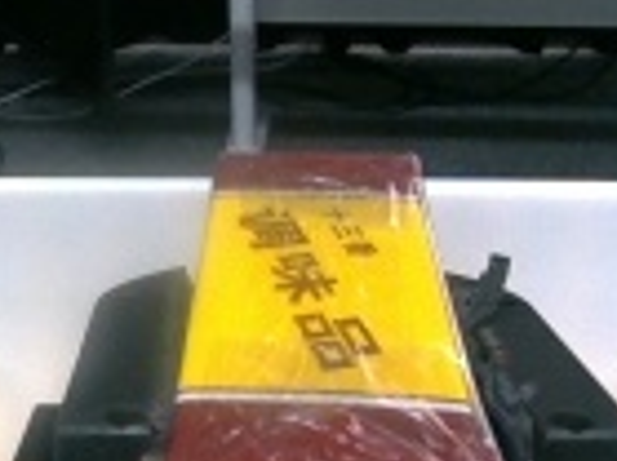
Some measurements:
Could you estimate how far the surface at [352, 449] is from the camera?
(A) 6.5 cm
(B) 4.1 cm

A

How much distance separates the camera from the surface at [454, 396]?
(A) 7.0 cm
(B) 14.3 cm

A

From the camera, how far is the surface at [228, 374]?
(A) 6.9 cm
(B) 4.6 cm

A

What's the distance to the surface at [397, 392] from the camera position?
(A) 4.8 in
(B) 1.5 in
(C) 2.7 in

C

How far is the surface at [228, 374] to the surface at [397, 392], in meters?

0.012 m

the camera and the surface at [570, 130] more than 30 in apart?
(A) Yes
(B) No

A

